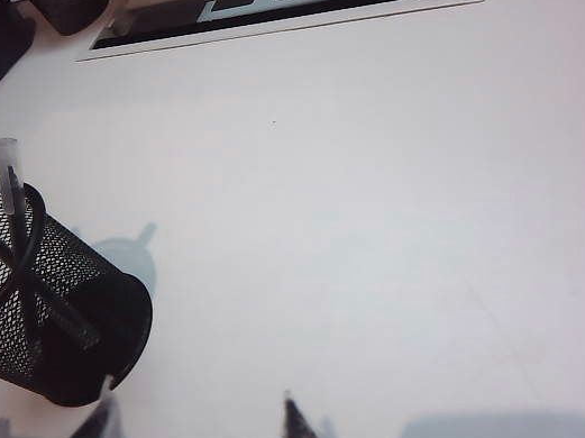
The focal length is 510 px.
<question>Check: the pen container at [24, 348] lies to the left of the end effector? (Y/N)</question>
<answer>Y.</answer>
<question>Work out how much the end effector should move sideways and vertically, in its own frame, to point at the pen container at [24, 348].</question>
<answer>Left: 3.9 inches / down: 4.0 inches.</answer>
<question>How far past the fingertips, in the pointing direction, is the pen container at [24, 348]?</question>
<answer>Approx. 4.3 inches.</answer>
